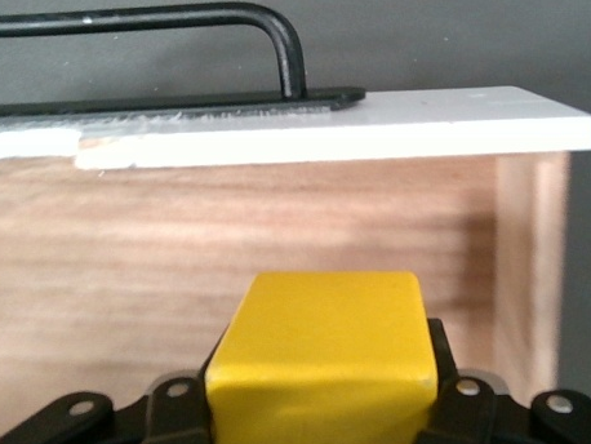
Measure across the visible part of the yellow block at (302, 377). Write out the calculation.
True size ≈ 4.9 cm
Edges: (205, 377), (436, 377)
Apparent size = 436 - 205 = 231 px
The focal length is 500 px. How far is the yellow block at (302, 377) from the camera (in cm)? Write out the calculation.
Distance = focal length · true size / apparent size = 500 · 4.9 / 231 = 10.6 cm
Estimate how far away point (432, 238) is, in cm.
21.7
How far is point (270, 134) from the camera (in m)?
0.136
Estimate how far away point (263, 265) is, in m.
0.225
